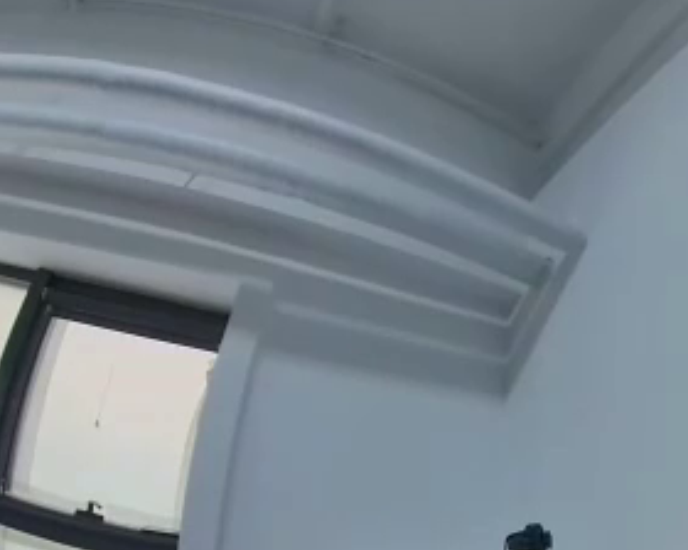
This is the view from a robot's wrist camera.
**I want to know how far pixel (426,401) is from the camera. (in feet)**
4.2

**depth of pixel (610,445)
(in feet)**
2.2

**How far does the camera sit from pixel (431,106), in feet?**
6.6

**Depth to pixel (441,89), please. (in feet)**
6.8

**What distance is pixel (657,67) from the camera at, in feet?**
3.3

